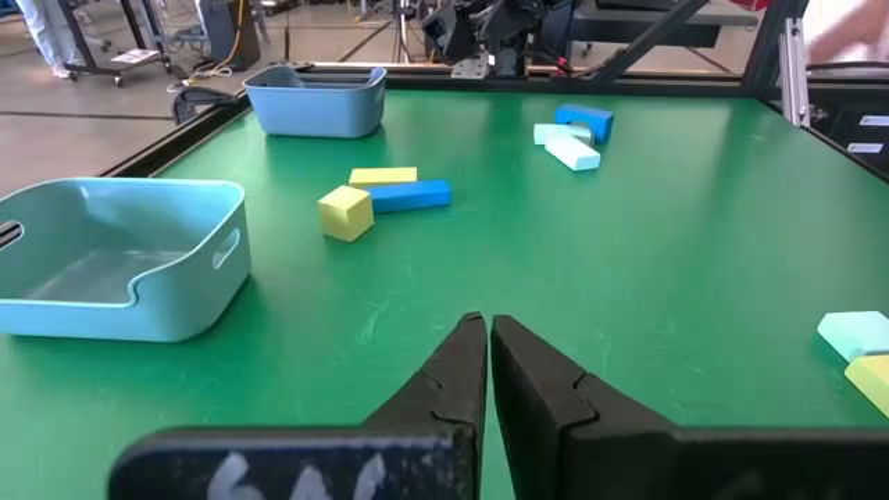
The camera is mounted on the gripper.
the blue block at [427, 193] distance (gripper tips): 14.0 inches.
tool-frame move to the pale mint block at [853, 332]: 10.2 inches right / 3.7 inches down / 6.5 inches forward.
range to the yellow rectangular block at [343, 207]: 15.7 inches.
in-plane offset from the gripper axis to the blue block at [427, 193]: 1.3 inches left / 1.7 inches down.
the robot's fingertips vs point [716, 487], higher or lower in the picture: Higher.
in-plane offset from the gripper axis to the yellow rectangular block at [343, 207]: 4.1 inches left / 1.7 inches down.
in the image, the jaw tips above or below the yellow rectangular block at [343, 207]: Below.
